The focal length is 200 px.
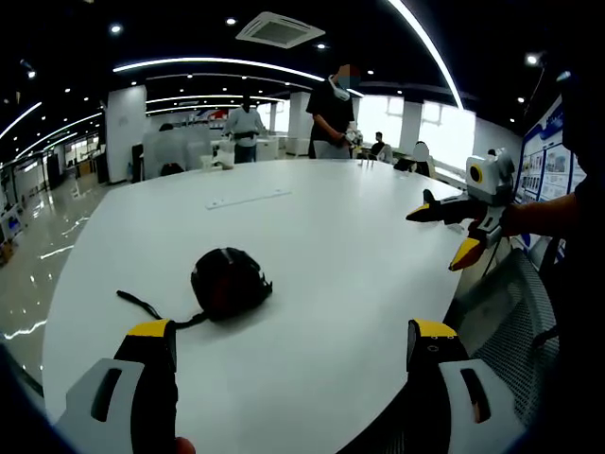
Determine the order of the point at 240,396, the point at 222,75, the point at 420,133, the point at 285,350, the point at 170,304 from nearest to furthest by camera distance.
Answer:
the point at 240,396 → the point at 285,350 → the point at 170,304 → the point at 222,75 → the point at 420,133

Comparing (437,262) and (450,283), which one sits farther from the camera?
(437,262)

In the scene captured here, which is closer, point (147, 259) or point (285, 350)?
point (285, 350)

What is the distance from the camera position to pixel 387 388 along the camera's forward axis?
0.158 meters

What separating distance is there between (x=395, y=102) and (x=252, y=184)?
597.2 cm

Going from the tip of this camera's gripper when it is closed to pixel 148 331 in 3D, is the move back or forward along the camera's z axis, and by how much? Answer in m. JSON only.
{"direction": "back", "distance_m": 0.040}

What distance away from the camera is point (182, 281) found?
0.284 meters

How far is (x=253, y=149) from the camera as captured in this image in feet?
9.907

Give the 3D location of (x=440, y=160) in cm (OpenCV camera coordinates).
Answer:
(371.7, -181.0, 395.9)

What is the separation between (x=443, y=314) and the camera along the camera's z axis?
9.65 inches

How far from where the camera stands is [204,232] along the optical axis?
42.4cm

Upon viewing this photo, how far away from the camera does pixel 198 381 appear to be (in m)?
0.153

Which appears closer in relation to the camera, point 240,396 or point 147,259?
point 240,396

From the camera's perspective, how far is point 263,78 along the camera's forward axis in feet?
14.565

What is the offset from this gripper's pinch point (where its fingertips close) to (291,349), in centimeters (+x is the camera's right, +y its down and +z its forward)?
(-1.0, 8.4, 9.4)

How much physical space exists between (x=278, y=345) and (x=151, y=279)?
0.799 feet

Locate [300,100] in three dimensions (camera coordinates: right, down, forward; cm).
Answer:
(9.6, -426.9, 561.1)

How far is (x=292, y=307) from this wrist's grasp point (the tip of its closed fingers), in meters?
0.160

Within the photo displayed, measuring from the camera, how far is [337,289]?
30.2 cm

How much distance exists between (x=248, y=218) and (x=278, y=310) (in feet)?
0.983

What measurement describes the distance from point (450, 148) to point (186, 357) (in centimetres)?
579.4

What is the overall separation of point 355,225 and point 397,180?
89.6cm

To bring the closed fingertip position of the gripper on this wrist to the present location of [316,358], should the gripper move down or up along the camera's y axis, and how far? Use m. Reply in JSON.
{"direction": "down", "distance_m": 0.092}

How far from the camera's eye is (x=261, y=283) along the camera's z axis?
0.247 meters

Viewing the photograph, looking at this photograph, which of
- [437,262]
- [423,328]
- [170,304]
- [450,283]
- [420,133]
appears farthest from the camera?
[420,133]

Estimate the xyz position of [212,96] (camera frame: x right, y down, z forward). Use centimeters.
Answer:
(-281.0, -444.0, 508.8)

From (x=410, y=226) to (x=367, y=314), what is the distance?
39.9 cm
